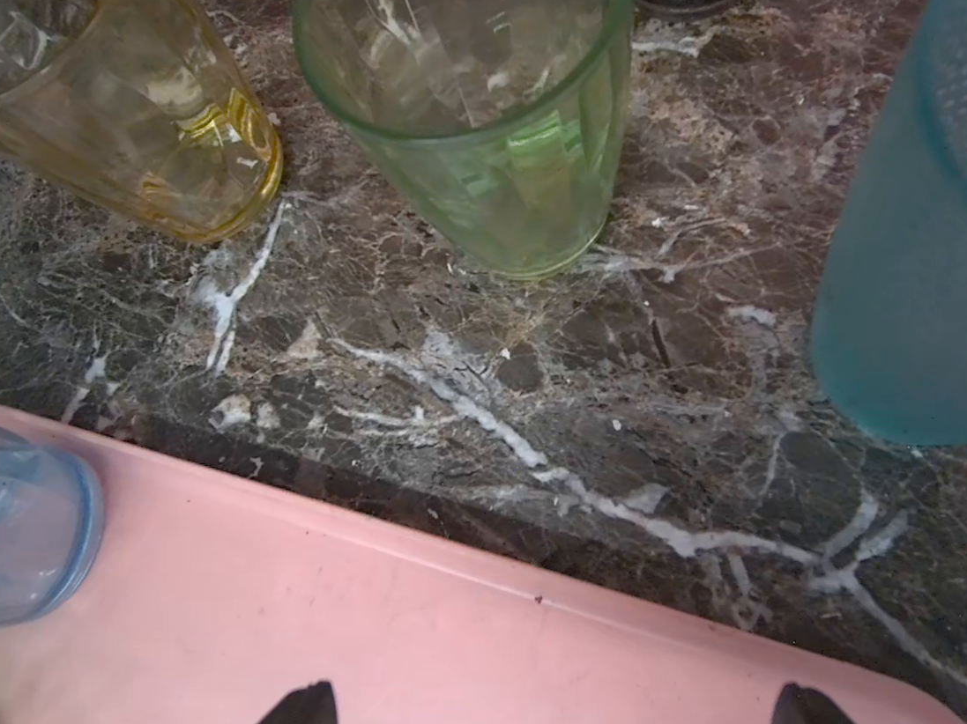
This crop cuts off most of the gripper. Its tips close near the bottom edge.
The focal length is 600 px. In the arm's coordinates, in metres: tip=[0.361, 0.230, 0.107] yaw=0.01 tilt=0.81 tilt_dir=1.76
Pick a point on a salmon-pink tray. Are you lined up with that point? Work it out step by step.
Salmon-pink tray: at (488, 640)
Going straight down, the gripper lands at: (599, 664)
Error right in the image ~ -0.034 m
Error up in the image ~ 0.006 m
Image right, in the arm's axes = (cos(yaw), sin(yaw)) = (cos(0.01), sin(0.01)) = (1.000, 0.010)
Image up, in the arm's axes = (-sin(yaw), cos(yaw)) = (-0.010, 1.000)
Move = error right * image right + error up * image up = -0.034 * (1.000, 0.010) + 0.006 * (-0.010, 1.000) = (-0.034, 0.006) m
Goal = tip + move = (0.361, 0.230) + (-0.034, 0.006) = (0.327, 0.236) m
Distance to move = sqrt((-0.034)**2 + 0.006**2) = 0.035 m
Lined up (within 0.02 m)? 0.035 >= 0.02, so no
